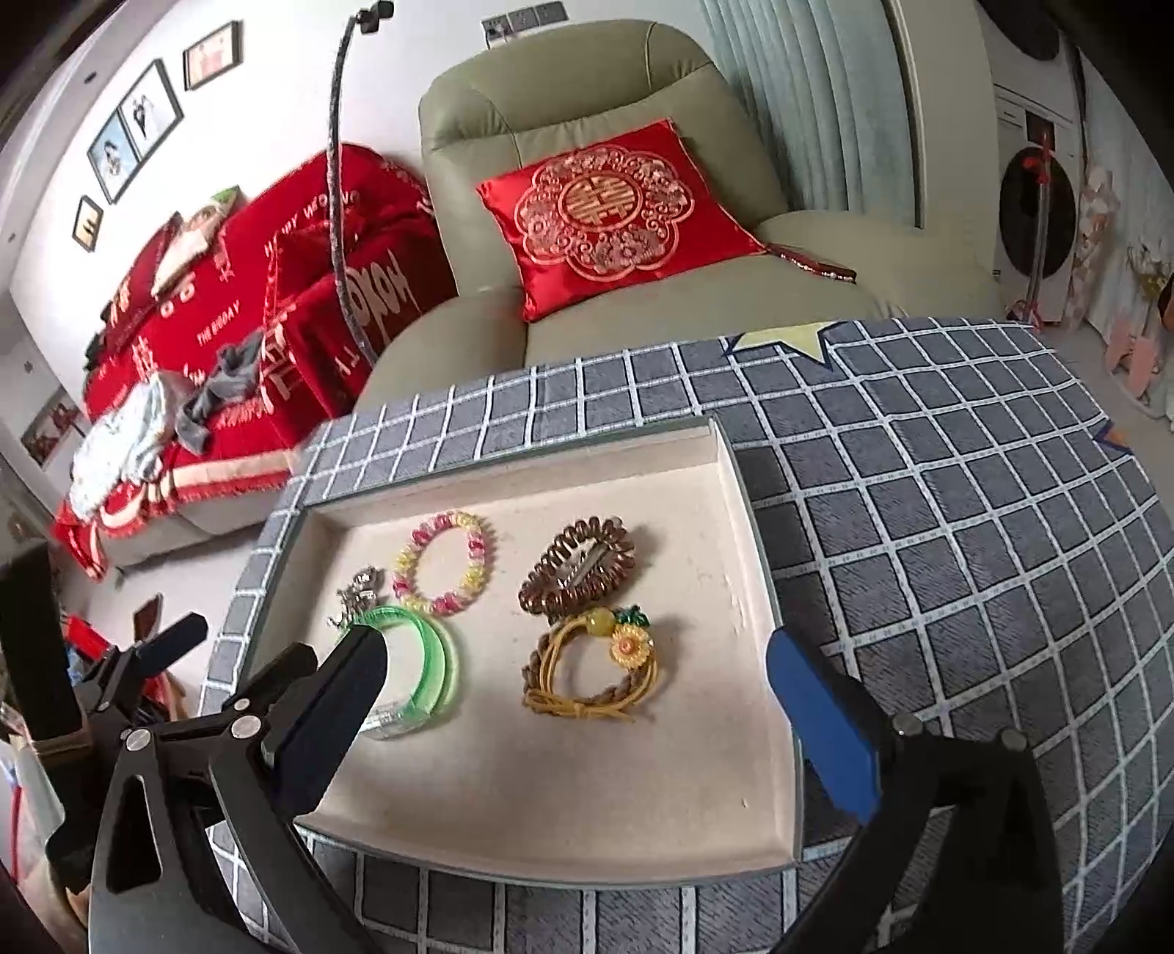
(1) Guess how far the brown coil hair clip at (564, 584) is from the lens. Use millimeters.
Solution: Depth: 212 mm.
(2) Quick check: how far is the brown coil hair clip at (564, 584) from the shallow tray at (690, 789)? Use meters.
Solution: About 0.11 m, straight-line.
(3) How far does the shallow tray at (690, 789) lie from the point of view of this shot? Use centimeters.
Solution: Its depth is about 15 cm.
